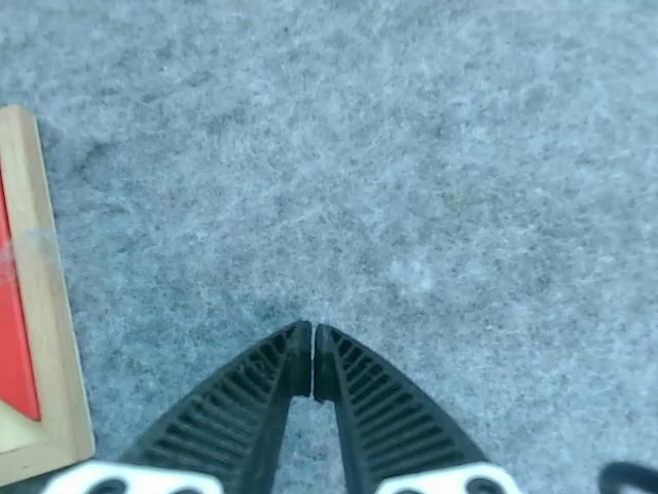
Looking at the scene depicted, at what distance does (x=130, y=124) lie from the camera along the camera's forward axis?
0.162 meters

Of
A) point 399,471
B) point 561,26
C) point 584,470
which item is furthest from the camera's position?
point 561,26

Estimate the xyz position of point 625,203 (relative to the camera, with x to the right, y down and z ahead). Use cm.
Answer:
(8.2, -1.3, 13.4)

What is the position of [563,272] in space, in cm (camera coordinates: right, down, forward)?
(6.4, 0.7, 13.4)

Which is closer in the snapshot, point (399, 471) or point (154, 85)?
point (399, 471)

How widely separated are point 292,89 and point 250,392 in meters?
0.101

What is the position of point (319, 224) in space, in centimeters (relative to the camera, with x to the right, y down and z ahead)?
(-0.7, -0.7, 14.5)

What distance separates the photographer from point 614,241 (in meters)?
0.133

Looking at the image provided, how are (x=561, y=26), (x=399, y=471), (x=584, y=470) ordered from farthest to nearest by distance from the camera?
(x=561, y=26), (x=584, y=470), (x=399, y=471)

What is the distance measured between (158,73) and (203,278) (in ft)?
0.250

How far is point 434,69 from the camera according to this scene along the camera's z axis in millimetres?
150

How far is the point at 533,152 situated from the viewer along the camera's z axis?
0.140 m

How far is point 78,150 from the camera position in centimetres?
16.2

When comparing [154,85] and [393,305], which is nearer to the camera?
[393,305]

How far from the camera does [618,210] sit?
13.4 cm

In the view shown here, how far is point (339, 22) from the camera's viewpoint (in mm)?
160

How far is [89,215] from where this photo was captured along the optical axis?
15.7 cm

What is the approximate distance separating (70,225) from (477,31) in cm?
15.0

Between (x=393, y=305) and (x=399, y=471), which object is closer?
(x=399, y=471)

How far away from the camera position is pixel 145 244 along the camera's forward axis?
0.152 meters

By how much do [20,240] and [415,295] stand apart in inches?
4.97

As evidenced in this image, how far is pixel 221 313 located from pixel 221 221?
0.096ft

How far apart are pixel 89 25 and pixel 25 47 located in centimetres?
2.7
